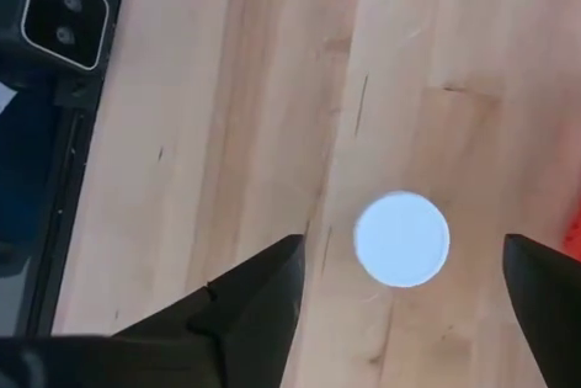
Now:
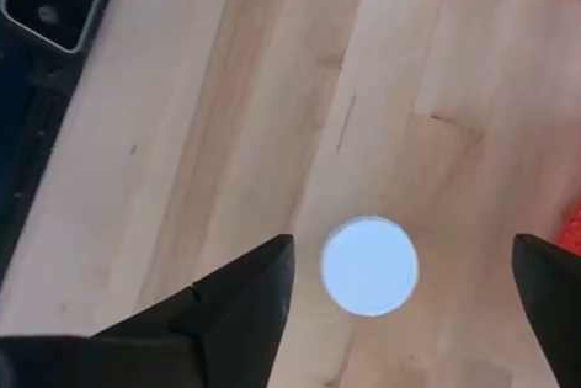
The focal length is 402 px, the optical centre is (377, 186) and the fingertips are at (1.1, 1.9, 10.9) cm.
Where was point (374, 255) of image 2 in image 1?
[406, 226]
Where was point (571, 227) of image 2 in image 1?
out of view
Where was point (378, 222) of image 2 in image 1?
[405, 196]
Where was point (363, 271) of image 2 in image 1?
[396, 244]
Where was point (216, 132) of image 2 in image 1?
[235, 129]
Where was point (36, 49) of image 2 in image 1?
[58, 72]
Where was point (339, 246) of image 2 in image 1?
[369, 223]
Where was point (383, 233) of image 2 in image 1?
[411, 206]
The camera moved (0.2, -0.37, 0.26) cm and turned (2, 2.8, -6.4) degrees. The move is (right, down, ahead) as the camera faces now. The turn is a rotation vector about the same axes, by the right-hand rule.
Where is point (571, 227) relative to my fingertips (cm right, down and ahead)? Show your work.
Match in image 1: out of view, so can't triangulate
Depth by eye ≈ 20.9 cm
Right of the camera = (x − centre x) × depth ÷ focal length = (571 − 377) × 20.9 ÷ 402 = 10.1 cm
Down from the camera = (y − centre y) × depth ÷ focal length = (227 − 186) × 20.9 ÷ 402 = 2.1 cm
Offset = (right, down, depth) − fingertips = (10.1, 2.1, 20.9) − (1.1, 1.9, 10.9) = (9.0, 0.2, 10.0) cm
Between the fingers? no
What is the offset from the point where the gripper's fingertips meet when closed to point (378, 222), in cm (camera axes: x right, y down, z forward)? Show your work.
Match in image 1: (405, 196)
Lens distortion: small
Without the rotation = (405, 196) rotated by (-2, -2.8, 6.4) degrees = (383, 212)
Shift in y = 212 − 222 = -10 px
Pixels from centre = 212 − 186 = 26 px
Depth = (focal length × move down − pixels from centre × move ahead) ÷ shift = (402 × (-0.37) − 26 × 0.26) ÷ (-10) = (-148.74 − 6.76) ÷ (-10) = -155.5 ÷ (-10) = 15.6 cm
Right of the camera = (x − centre x) × depth ÷ focal length = (378 − 377) × 15.6 ÷ 402 = 0.0 cm
Down from the camera = (y − centre y) × depth ÷ focal length = (222 − 186) × 15.6 ÷ 402 = 1.4 cm
Offset = (right, down, depth) − fingertips = (0.0, 1.4, 15.6) − (1.1, 1.9, 10.9) = (-1.1, -0.5, 4.7) cm
Between the fingers? no
